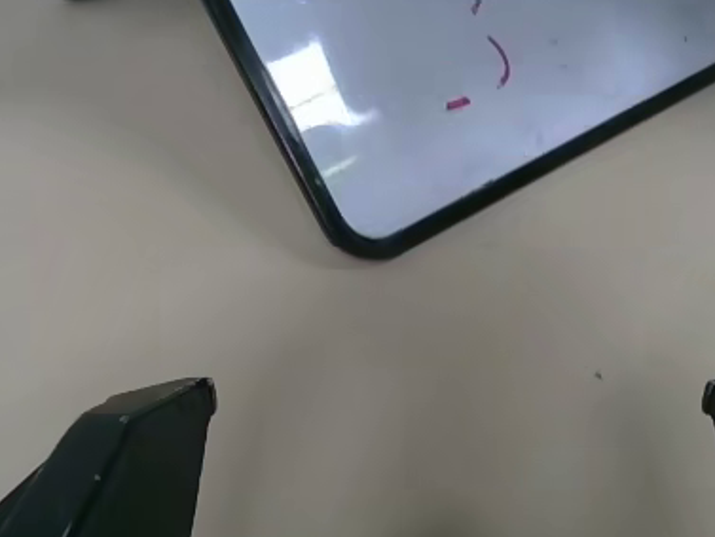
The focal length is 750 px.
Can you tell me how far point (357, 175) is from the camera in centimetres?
15.9

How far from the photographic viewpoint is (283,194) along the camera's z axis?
0.17 meters

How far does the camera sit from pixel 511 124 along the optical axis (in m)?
0.17

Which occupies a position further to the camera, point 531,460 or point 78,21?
point 78,21

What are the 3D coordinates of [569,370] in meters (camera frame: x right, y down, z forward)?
(0.041, 0.020, 0.143)

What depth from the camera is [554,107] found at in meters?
0.17

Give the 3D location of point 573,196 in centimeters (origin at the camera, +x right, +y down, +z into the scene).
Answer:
(4.9, -1.6, 16.8)

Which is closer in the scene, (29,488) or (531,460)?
(29,488)

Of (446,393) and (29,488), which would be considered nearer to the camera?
(29,488)

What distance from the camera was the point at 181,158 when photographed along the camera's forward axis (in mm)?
171

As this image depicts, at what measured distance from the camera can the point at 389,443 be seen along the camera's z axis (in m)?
0.13

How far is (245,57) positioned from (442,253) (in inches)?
2.22

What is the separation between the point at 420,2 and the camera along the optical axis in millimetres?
168

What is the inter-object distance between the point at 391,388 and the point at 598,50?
0.318ft

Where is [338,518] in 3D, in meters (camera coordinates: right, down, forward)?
(-0.003, 0.043, 0.125)

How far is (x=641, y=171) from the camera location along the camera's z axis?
17.2 centimetres

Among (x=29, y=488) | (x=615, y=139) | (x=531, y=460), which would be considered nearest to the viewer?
(x=29, y=488)

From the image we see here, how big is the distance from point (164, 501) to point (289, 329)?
6.7cm

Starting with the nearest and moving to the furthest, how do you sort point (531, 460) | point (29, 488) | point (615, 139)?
point (29, 488), point (531, 460), point (615, 139)

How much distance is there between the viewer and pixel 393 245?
15.9cm

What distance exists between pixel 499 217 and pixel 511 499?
0.06m

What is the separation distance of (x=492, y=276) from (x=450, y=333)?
0.055 feet
